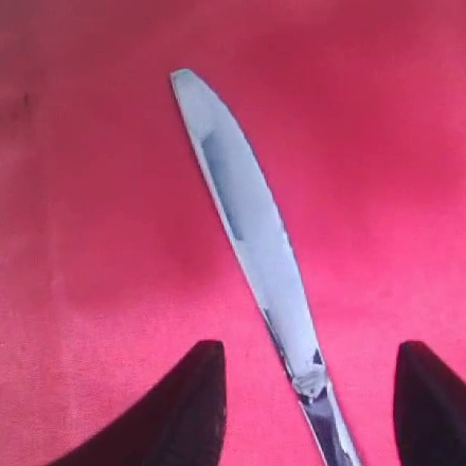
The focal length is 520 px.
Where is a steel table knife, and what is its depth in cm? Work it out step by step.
Position in the image: (248, 228)
Opposite edges: (255, 298), (301, 279)
Size in the image = √((301 − 255)² + (298 − 279)²) = 50 px
Real size ≈ 1.4 cm
Depth = focal length × real size / size in the image = 520 × 1.4 / 50 = 14.6 cm
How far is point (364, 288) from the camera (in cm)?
15.6
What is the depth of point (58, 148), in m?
0.146
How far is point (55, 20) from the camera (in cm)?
15.1
